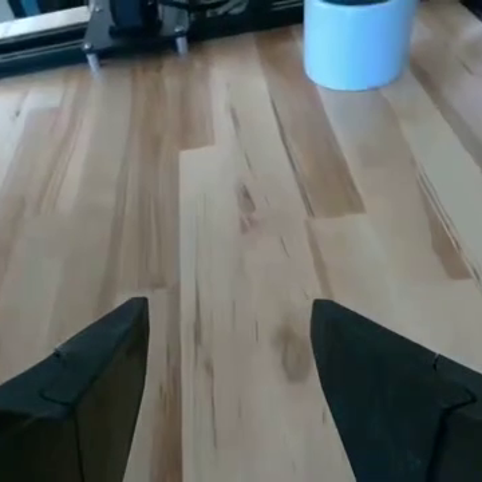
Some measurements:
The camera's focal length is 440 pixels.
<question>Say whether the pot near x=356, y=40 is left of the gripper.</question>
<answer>No</answer>
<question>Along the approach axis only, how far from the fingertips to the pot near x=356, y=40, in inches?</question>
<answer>12.2</answer>
